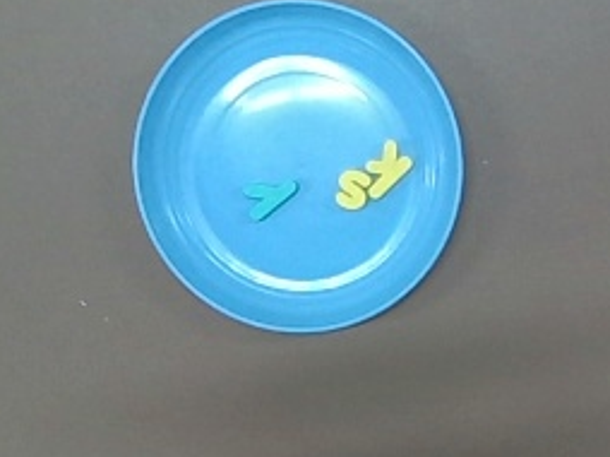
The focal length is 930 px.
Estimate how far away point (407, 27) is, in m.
0.56
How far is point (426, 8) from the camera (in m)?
0.56
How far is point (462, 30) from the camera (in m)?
0.56
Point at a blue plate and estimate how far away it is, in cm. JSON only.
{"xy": [298, 145], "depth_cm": 57.0}
